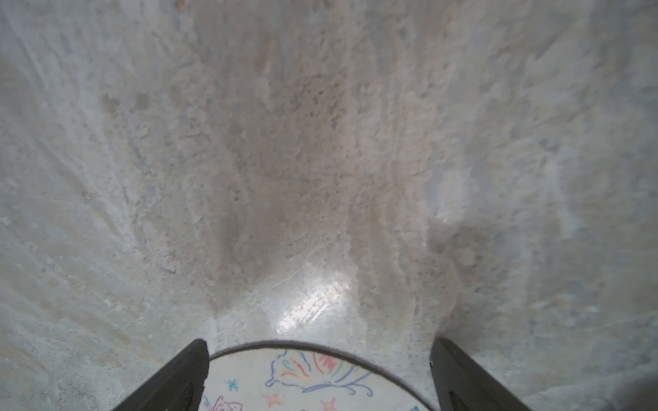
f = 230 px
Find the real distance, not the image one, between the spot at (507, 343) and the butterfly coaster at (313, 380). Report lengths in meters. about 0.086 meters
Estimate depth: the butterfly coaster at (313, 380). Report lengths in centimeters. about 11.4 centimeters
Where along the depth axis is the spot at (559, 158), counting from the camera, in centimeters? about 6.9 centimeters
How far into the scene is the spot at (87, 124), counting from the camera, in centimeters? about 9.0 centimeters
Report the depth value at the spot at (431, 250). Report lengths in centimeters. about 8.4 centimeters
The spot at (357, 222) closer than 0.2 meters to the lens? yes
